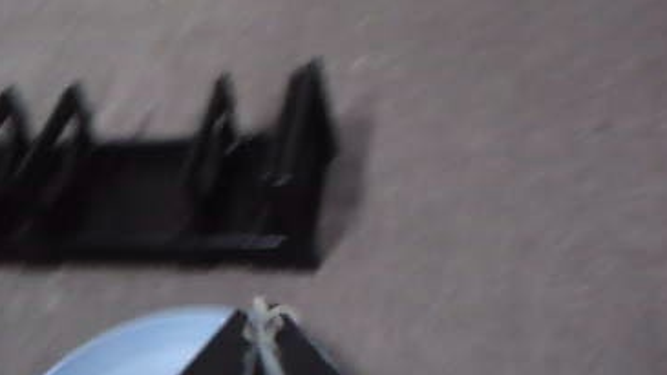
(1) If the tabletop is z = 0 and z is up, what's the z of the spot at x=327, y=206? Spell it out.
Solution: zero inches
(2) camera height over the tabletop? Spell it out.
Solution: fifteen inches
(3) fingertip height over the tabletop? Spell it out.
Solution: eleven inches
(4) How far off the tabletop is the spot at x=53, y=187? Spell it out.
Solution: one inch
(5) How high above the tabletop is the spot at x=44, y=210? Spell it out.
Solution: one inch
